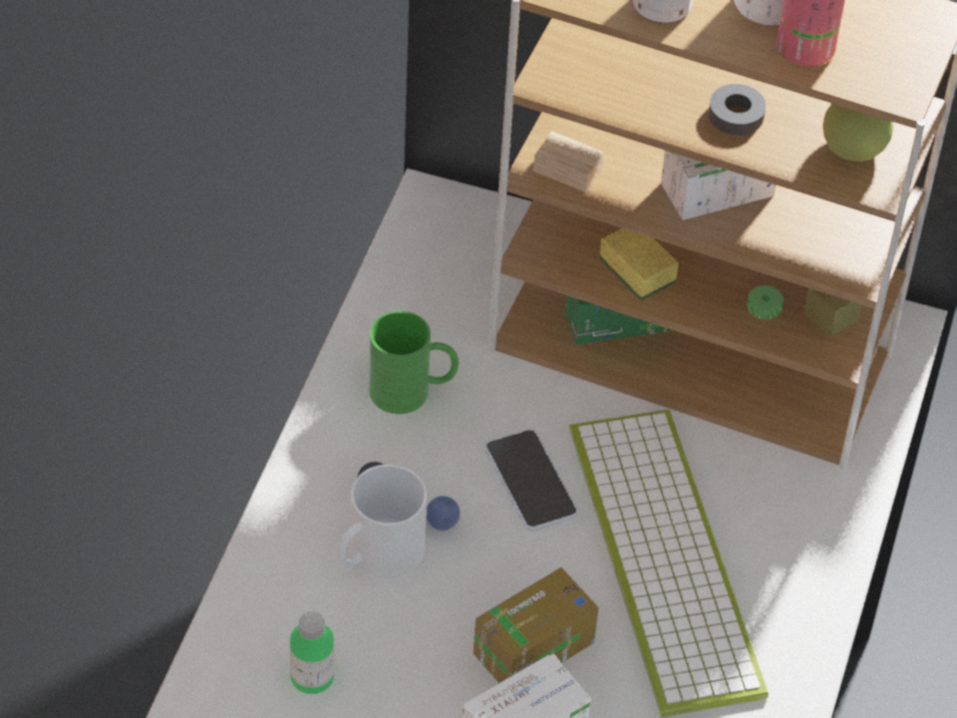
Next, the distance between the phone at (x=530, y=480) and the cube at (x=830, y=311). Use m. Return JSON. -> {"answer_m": 0.42}
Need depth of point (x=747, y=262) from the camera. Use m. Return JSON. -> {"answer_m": 3.30}
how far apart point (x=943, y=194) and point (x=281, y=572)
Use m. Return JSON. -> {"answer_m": 0.96}
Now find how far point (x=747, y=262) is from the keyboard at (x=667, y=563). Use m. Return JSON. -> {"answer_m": 0.38}
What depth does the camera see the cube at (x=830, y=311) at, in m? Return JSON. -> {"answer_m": 3.40}
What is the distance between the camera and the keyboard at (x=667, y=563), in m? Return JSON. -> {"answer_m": 3.38}
